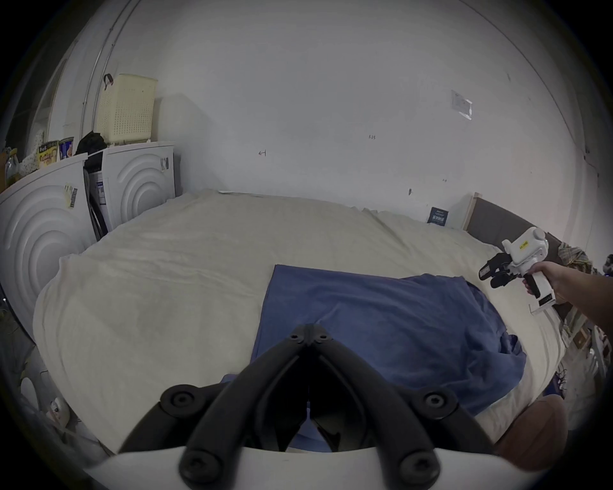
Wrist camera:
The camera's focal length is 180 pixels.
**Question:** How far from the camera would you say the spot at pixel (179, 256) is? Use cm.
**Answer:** It's 38.4 centimetres away.

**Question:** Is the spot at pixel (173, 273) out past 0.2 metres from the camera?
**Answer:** yep

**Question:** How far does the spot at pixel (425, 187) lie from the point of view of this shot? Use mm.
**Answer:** Around 1036 millimetres.

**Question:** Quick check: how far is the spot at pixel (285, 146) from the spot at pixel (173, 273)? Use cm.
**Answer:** About 93.2 centimetres.

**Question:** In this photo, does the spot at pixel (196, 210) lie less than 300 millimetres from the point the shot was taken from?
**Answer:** nope

